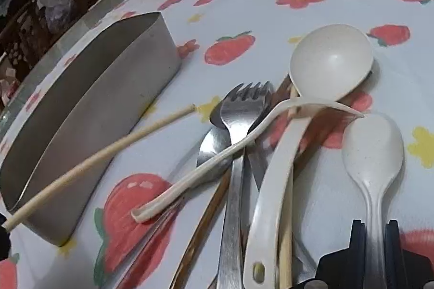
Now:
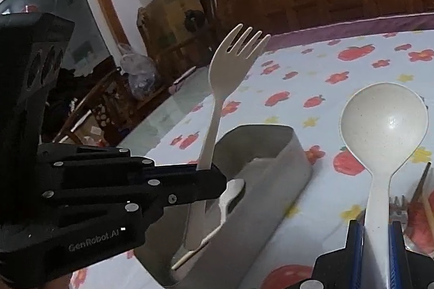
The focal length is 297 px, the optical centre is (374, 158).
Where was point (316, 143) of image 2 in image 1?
[193, 37]
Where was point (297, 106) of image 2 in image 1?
[187, 6]
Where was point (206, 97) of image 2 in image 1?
[108, 13]
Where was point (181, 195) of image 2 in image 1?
moved
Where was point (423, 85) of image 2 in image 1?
out of view
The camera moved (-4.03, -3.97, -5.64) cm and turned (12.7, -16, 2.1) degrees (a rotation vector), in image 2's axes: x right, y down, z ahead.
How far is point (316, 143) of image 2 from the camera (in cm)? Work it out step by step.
In image 1: (193, 37)
Lens distortion: too large to triangulate
Depth ≈ 37.3 cm
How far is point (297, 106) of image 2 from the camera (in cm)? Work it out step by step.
In image 1: (187, 6)
Lens distortion: too large to triangulate
Depth ≈ 46.6 cm
